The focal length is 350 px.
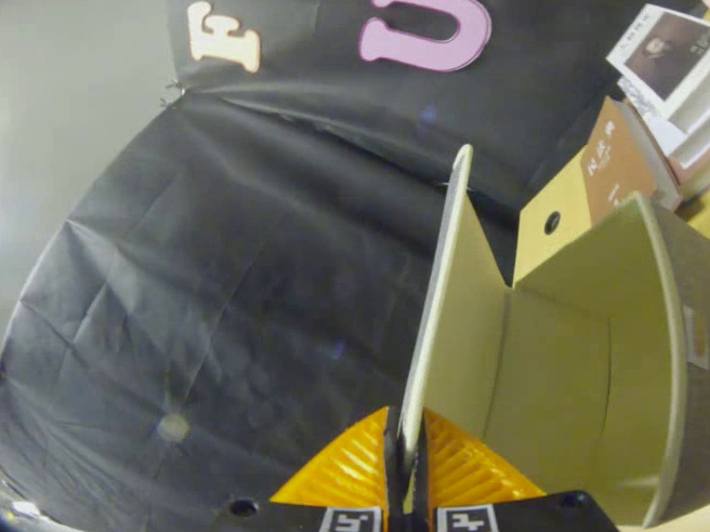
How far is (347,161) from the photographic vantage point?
3.486 feet

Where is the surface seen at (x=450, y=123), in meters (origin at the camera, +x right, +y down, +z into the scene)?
(0.257, -0.464, 0.903)

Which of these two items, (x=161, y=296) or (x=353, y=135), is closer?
(x=161, y=296)

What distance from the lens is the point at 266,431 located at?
73.9 centimetres

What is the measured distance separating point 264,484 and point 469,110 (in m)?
1.207

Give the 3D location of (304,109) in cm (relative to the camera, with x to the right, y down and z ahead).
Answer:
(-18.9, -60.7, 110.0)

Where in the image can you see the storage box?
(658, 355)

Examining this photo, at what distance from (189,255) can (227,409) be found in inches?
18.90

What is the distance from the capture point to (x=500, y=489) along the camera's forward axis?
0.243ft

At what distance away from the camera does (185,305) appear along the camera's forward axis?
0.864m

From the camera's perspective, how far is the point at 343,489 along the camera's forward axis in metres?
0.082

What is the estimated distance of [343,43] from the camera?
79.8cm

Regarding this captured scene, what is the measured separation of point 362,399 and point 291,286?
0.370 meters

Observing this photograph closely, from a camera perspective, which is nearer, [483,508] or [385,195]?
[483,508]

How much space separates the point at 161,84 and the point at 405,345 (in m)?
1.613

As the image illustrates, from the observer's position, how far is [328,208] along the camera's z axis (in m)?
1.024

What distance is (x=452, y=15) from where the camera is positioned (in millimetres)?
598

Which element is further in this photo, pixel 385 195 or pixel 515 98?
pixel 385 195
